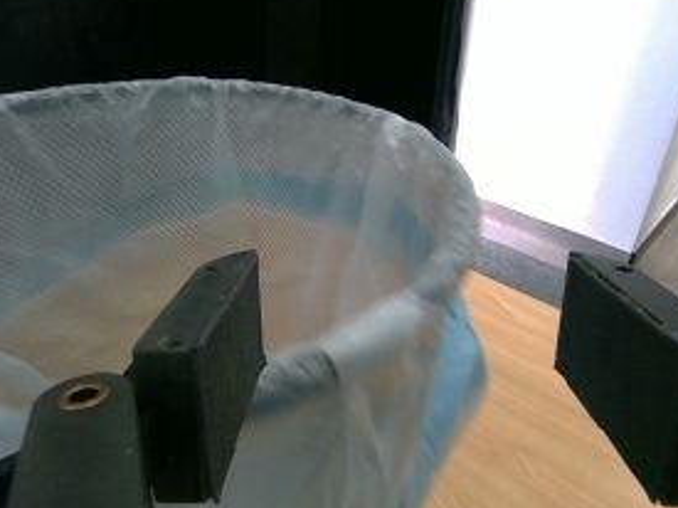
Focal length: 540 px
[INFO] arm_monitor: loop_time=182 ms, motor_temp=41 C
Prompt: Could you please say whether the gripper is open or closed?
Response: The gripper is open.

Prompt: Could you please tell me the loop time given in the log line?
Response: 182 ms

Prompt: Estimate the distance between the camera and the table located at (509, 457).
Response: The table located at (509, 457) sits about 41.1 centimetres away.

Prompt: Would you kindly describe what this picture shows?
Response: A close view from a gripper shows its two dark jaws around the rim of a pale, see-through mesh basket with a blue band, standing on a light wooden surface with a dark area and a bright panel behind.

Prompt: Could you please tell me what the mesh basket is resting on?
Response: The mesh basket is on a light wooden surface.

